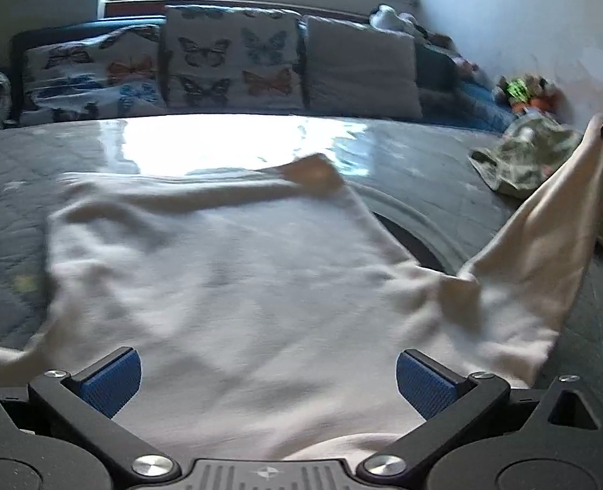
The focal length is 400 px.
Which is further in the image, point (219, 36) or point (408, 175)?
point (219, 36)

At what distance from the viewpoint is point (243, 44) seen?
154.7 centimetres

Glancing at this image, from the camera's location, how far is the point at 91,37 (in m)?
1.393

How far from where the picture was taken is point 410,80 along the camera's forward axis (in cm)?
183.6

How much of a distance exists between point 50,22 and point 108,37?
1.302 ft

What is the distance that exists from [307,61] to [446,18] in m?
1.263

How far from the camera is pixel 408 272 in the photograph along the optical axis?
29.4 cm

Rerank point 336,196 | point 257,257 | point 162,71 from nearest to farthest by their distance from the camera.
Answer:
point 257,257, point 336,196, point 162,71

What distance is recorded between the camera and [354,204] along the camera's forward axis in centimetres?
36.4

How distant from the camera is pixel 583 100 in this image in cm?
141.9

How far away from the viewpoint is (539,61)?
1625mm

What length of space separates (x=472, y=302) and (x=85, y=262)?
26.6cm

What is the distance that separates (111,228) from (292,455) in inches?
8.02

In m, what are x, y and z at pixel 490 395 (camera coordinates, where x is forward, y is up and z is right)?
(0.081, -0.034, 0.044)

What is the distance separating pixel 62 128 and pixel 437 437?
54.9 centimetres

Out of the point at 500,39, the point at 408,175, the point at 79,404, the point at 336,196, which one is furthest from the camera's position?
the point at 500,39

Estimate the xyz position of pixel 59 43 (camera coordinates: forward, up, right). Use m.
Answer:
(1.341, 0.892, -1.030)

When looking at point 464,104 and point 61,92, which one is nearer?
point 61,92

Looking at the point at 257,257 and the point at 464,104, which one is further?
the point at 464,104

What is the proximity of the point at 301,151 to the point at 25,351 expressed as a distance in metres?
0.371

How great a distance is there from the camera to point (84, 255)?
9.10 inches

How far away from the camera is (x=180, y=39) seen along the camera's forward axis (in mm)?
1474

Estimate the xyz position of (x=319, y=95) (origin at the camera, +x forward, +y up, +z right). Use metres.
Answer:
(1.751, 0.686, 0.090)
